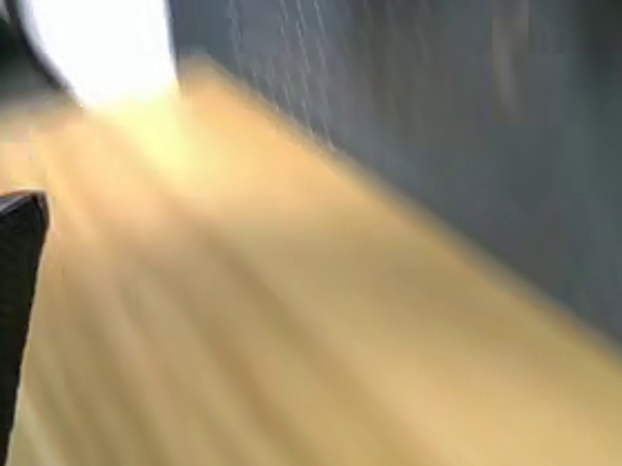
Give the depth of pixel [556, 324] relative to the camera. 42.7 cm
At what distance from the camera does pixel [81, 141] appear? 61.4 cm
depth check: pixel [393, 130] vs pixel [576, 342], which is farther pixel [393, 130]
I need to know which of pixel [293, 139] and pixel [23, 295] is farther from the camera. pixel [293, 139]
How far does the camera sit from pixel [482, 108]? 44.3 cm
